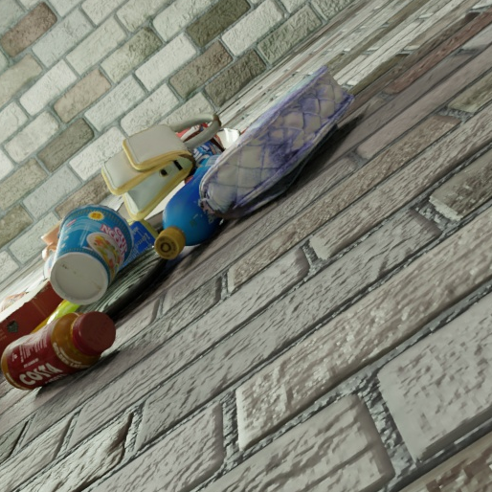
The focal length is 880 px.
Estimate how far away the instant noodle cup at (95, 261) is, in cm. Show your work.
Endpoints: (117, 212), (56, 294)
Physical size ≈ 12.4 cm
Apparent size = √((117 − 56)² + (294 − 212)²) = 102 px
Distance = focal length × physical size ÷ apparent size = 880 × 12.4 ÷ 102 = 107.0 cm
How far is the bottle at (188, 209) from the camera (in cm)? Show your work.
Endpoints: (220, 155), (162, 257)
Physical size ≈ 13.9 cm
Apparent size = √((220 − 162)² + (257 − 155)²) = 117 px
Distance = focal length × physical size ÷ apparent size = 880 × 13.9 ÷ 117 = 104.5 cm
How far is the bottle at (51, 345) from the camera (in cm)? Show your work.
Endpoints: (4, 377), (113, 322)
Physical size ≈ 12.4 cm
Apparent size = √((113 − 4)² + (377 − 322)²) = 122 px
Distance = focal length × physical size ÷ apparent size = 880 × 12.4 ÷ 122 = 89.4 cm
